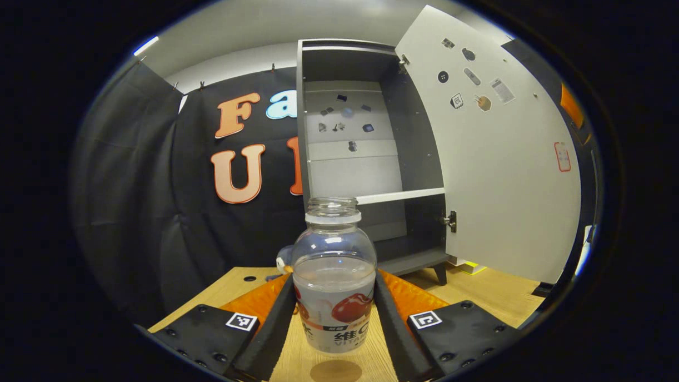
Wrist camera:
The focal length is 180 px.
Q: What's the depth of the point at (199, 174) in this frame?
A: Looks like 78.2 cm.
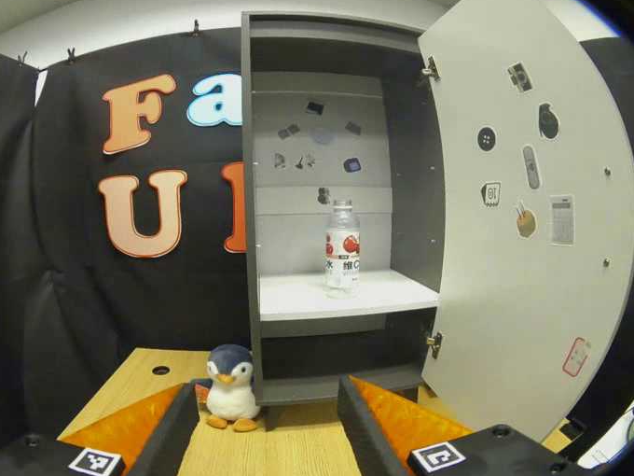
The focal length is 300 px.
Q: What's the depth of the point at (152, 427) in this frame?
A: Looks like 8.5 cm.
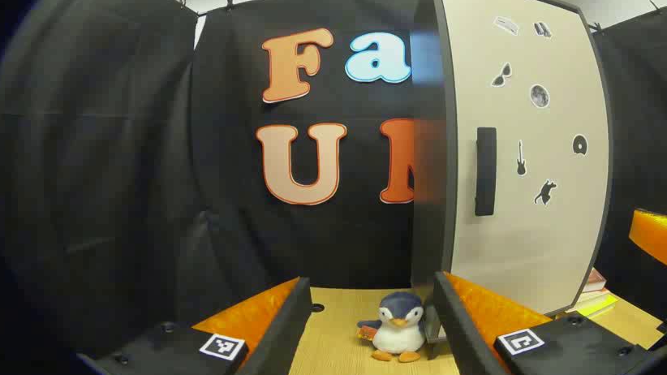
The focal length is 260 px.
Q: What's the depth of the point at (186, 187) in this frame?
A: Looks like 87.3 cm.
